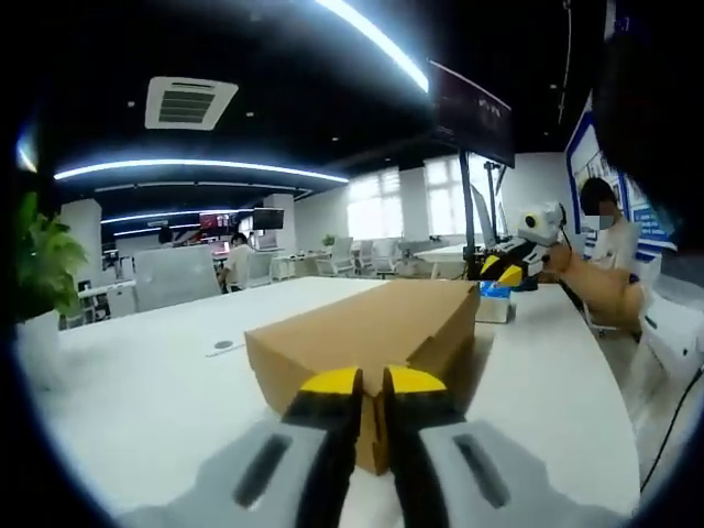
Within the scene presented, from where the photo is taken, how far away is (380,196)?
517.7cm

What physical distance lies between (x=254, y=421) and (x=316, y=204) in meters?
6.314

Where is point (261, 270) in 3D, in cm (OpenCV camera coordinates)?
(-130.1, 3.7, 259.1)

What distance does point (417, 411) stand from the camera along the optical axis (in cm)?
7.2

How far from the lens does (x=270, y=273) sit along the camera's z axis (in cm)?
274.5

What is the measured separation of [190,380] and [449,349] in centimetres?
34.1

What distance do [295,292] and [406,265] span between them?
3.806 meters

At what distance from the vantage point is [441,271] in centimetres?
232.3

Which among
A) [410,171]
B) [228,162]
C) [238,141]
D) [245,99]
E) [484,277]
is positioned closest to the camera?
[484,277]

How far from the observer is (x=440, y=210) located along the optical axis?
14.489 ft

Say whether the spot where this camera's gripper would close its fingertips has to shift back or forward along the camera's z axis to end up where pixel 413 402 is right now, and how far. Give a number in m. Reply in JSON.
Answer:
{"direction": "back", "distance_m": 0.046}

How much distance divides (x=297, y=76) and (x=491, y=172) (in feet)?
6.834

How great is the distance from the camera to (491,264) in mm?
362

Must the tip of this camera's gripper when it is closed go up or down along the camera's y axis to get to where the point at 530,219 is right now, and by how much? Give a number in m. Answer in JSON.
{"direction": "up", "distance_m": 0.137}

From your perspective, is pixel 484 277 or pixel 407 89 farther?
pixel 407 89

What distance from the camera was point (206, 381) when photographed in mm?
232

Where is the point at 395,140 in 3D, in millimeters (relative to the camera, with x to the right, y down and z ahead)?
(480, -2272, 3689)

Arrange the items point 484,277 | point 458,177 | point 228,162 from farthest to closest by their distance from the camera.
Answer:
point 458,177, point 228,162, point 484,277

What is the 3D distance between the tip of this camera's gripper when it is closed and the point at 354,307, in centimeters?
11.9

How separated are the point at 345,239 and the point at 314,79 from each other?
2.483m

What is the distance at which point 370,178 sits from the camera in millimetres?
5274

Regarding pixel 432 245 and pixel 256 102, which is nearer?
pixel 256 102

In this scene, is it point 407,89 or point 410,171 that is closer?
point 407,89

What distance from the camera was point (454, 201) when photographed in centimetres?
422.7

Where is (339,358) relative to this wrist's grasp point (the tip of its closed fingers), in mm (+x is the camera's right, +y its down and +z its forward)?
(-16, 7, 14)

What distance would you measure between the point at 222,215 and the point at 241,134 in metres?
1.197

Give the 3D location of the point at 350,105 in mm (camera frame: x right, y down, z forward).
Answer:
(-238, -2100, 2460)
